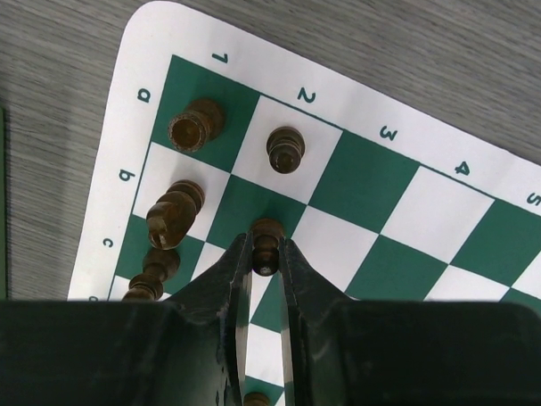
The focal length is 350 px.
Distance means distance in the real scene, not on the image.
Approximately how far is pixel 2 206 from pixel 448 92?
20.2 cm

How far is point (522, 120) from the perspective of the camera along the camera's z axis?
5.54 inches

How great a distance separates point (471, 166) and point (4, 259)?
0.225 metres

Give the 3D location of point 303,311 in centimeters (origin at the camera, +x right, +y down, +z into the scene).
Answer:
(0.7, 2.2, 7.1)

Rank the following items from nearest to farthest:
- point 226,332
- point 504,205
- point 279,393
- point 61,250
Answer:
point 226,332 → point 504,205 → point 61,250 → point 279,393

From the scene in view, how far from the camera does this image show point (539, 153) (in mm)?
146

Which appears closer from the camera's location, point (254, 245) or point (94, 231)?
point (254, 245)

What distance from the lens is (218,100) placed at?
14.1 centimetres

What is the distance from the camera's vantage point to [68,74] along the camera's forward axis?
141 millimetres

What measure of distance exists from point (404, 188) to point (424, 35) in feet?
0.201

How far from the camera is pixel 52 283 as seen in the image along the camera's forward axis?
182 millimetres

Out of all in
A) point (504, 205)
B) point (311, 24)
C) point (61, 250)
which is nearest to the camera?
point (311, 24)

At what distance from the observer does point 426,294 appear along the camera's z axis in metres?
0.173

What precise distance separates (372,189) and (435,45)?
61 millimetres

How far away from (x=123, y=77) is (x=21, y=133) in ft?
0.180

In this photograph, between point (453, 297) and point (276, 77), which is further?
point (453, 297)

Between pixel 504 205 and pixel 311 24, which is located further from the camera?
pixel 504 205

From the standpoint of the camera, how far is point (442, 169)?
149mm

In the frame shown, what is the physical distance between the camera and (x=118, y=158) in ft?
0.501

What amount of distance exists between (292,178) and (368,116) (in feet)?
0.132

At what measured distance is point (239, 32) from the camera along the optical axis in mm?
131

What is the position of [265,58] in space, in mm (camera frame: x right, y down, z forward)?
(-2, -56, 135)

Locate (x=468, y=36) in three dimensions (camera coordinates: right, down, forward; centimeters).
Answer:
(7.4, -6.3, 13.0)
